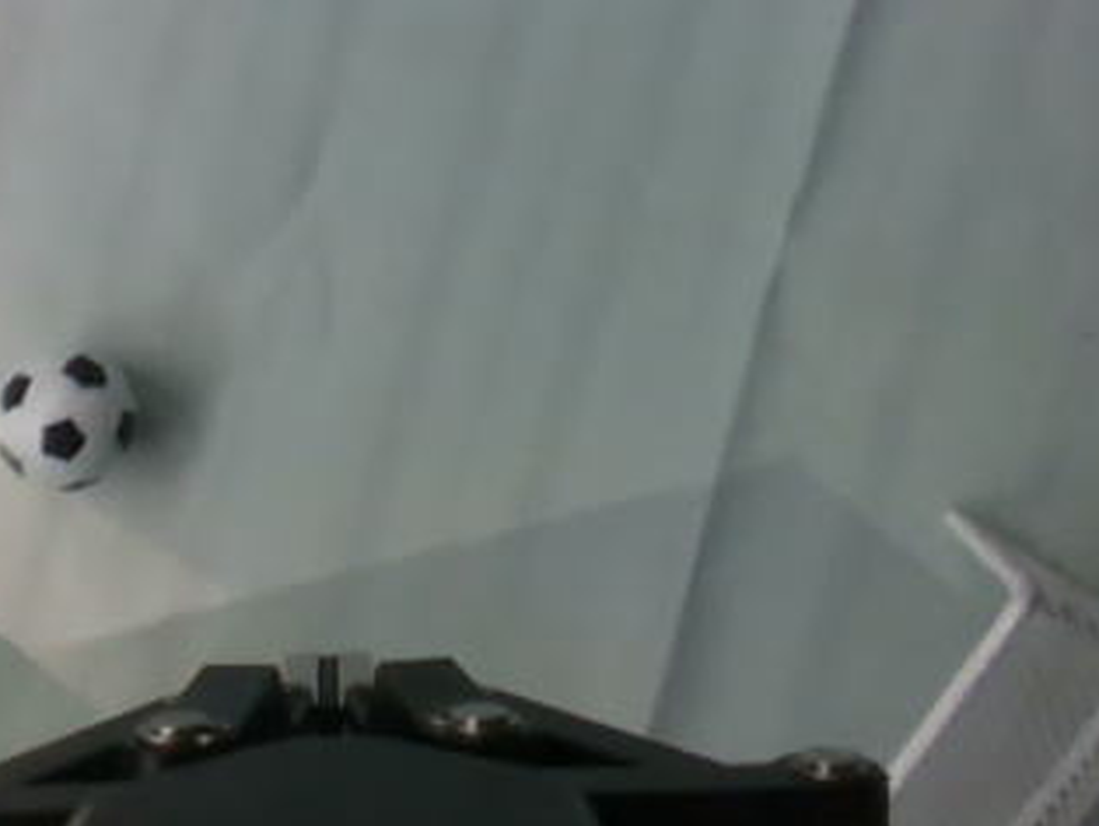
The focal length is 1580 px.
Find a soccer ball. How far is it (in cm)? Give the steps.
Position in the image: (61, 425)
Opposite edges: (49, 366), (84, 487)
Span in pixels = sqrt((84 - 49)**2 + (487 - 366)**2) = 126 px
Real span ~ 3.1 cm
Distance from the camera = focal length * real span / span in pixels = 1580 * 3.1 / 126 = 38.9 cm
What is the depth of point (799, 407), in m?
0.390
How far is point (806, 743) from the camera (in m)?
0.399
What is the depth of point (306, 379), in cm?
39.9
